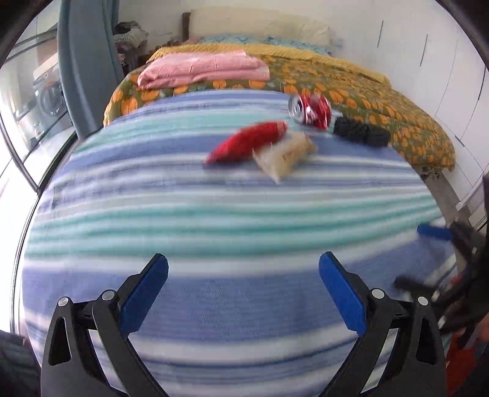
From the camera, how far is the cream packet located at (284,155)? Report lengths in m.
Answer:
about 0.197 m
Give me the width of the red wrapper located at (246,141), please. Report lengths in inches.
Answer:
about 1.2 in
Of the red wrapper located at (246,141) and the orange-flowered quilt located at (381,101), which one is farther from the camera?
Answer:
the orange-flowered quilt
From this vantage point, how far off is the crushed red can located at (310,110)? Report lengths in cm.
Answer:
about 25.0 cm
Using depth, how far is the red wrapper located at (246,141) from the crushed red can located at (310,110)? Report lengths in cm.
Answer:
about 13.6 cm
